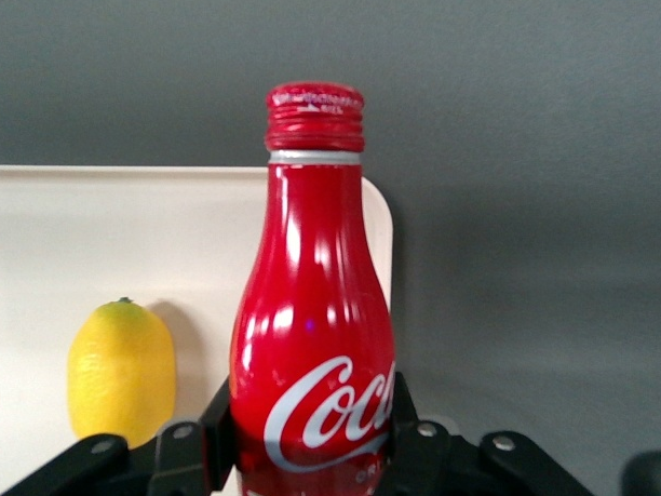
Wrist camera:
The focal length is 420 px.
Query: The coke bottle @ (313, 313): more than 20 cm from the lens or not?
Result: nope
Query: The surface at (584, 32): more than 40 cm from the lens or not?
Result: nope
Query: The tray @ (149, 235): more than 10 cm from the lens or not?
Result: yep
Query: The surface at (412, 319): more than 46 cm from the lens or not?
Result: nope
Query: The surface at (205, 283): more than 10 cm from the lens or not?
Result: yep
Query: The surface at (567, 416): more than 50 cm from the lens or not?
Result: nope
